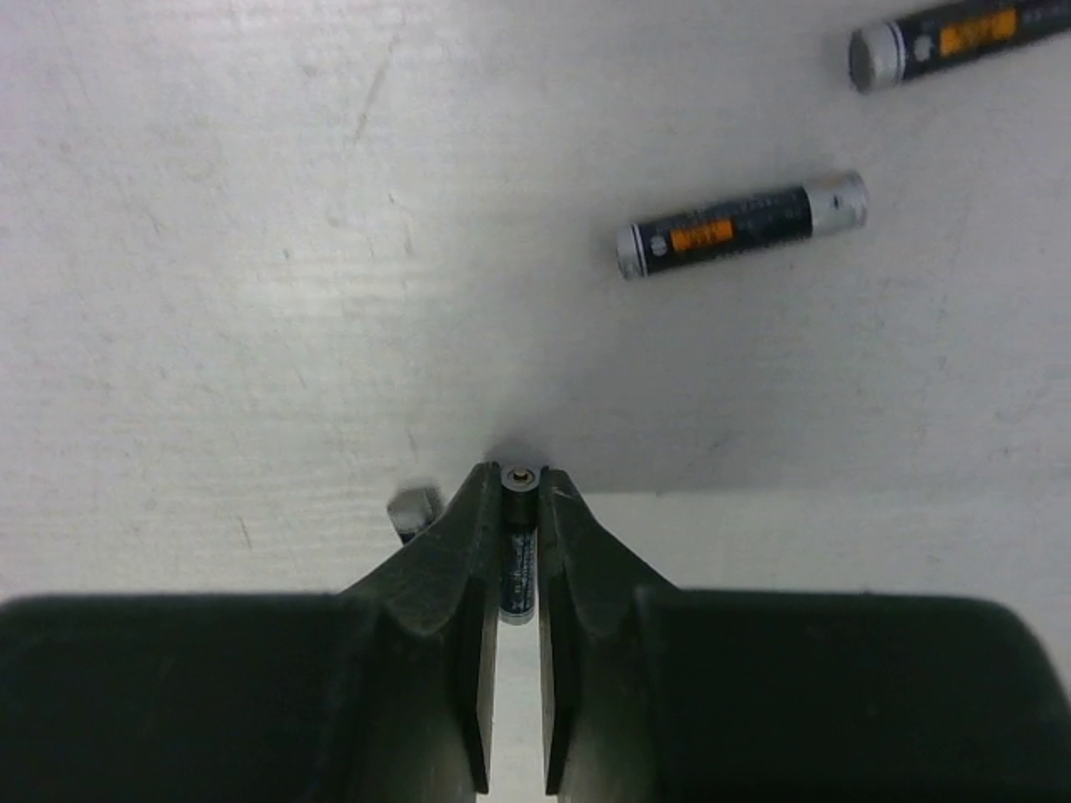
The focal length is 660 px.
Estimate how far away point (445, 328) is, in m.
0.133
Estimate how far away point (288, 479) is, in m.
0.154
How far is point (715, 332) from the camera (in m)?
0.131
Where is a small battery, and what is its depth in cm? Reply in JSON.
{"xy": [830, 204], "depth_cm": 11.0}
